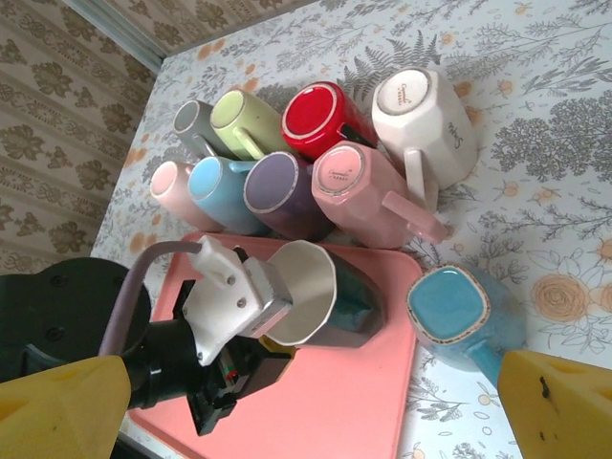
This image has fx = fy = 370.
**Say the blue mug @ (449, 311) is blown rightward. Does it drift toward the middle or the edge of the image?**
the edge

**Quick one, camera's view: which side of the dark teal mug @ (371, 297) is farther from the gripper, right or left?**
right

**Coming at the dark teal mug @ (371, 297) from the side nearest the gripper: is that from the left or right in the image?**
left

